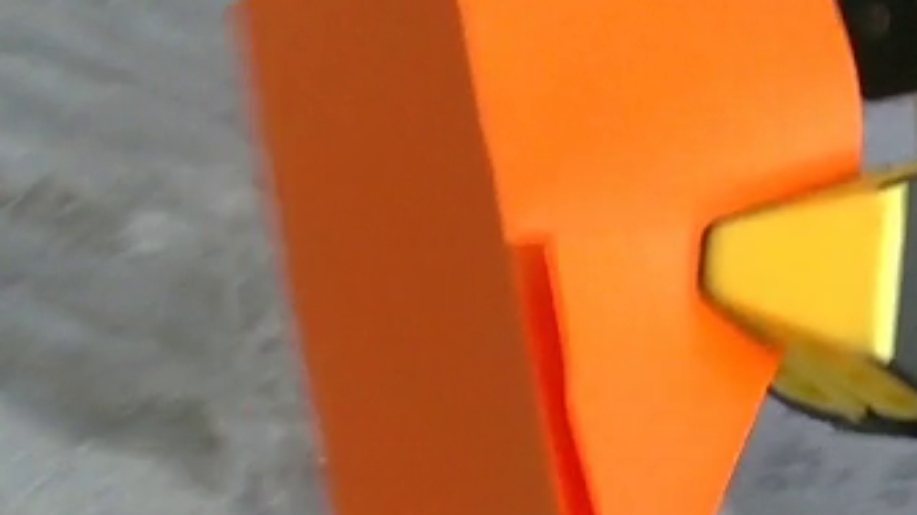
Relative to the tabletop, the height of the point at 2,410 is zero centimetres.
